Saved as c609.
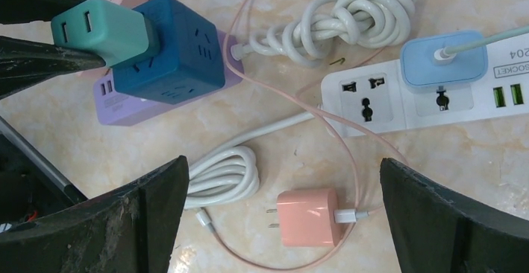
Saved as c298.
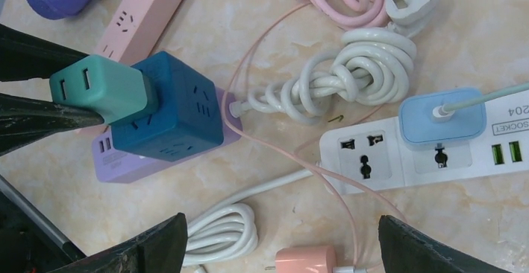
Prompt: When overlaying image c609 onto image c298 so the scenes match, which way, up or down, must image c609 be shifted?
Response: down

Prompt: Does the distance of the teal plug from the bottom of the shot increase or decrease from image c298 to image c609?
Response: increase

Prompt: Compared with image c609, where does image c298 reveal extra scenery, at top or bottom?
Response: top

